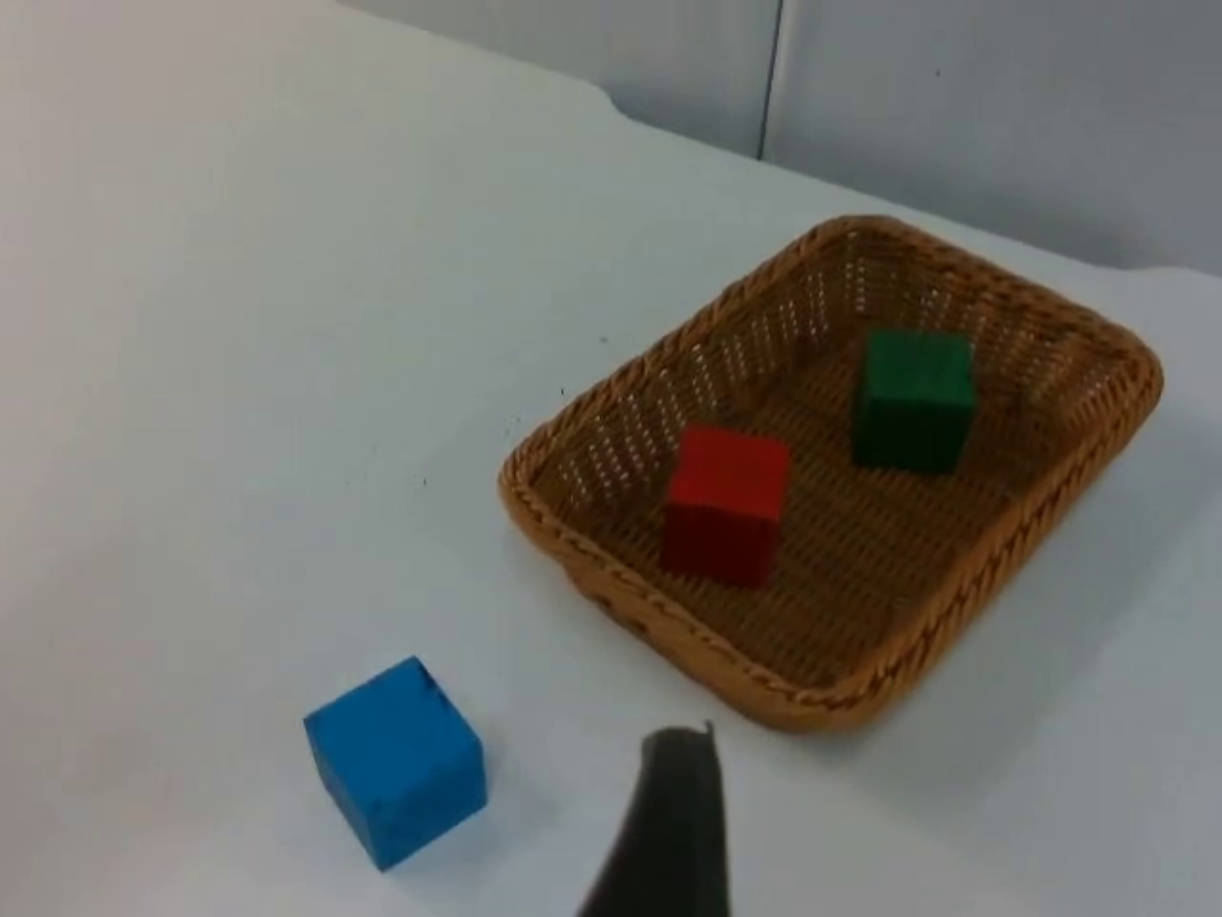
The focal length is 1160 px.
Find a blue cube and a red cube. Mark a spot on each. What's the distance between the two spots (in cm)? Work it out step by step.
Blue cube: at (396, 753), depth ~ 42.9 cm
Red cube: at (728, 486), depth ~ 50.5 cm
Offset in the image plane ~ 16.4 cm
Depth offset = 50.5 - 42.9 = 7.6 cm
Straight-line distance = sqrt(offset in the image plane**2 + depth offset**2) = sqrt(16.4**2 + 7.6**2) = 18.1 cm
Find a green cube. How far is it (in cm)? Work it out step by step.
Location: (913, 409)
Edges: (908, 471), (923, 332)
Apparent size = sqrt((923 - 908)**2 + (471 - 332)**2) = 140 px
Real size ~ 6.8 cm
Depth = focal length * real size / apparent size = 1160 * 6.8 / 140 = 56.3 cm
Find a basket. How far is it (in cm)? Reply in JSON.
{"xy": [892, 558], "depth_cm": 54.5}
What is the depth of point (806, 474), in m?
0.581
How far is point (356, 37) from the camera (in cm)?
90.3
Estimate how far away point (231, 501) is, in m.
0.577
